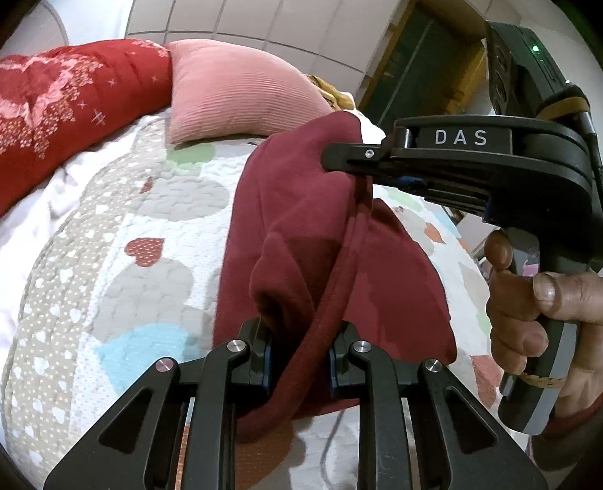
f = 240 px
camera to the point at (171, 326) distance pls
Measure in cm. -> 16.8 centimetres.
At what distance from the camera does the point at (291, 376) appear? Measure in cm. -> 7.8 centimetres.
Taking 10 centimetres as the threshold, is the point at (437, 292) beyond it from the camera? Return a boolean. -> True
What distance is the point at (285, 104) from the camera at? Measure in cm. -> 38.8 centimetres.
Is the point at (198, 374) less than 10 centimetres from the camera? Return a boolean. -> True
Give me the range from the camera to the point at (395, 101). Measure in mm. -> 2476 millimetres.
